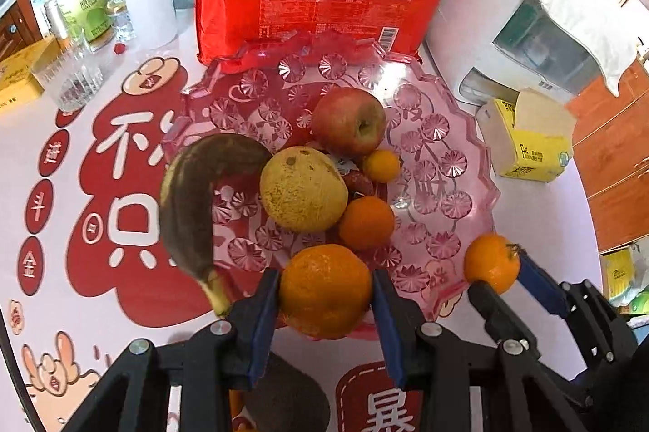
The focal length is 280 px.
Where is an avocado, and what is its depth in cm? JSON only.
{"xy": [287, 411], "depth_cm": 14.5}
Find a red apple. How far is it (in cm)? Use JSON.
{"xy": [348, 121], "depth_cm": 22.2}
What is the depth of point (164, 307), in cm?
19.5
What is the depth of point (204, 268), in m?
0.14
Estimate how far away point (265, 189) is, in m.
0.18
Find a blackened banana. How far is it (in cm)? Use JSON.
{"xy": [196, 198], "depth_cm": 13.9}
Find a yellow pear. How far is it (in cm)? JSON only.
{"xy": [303, 189], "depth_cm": 17.7}
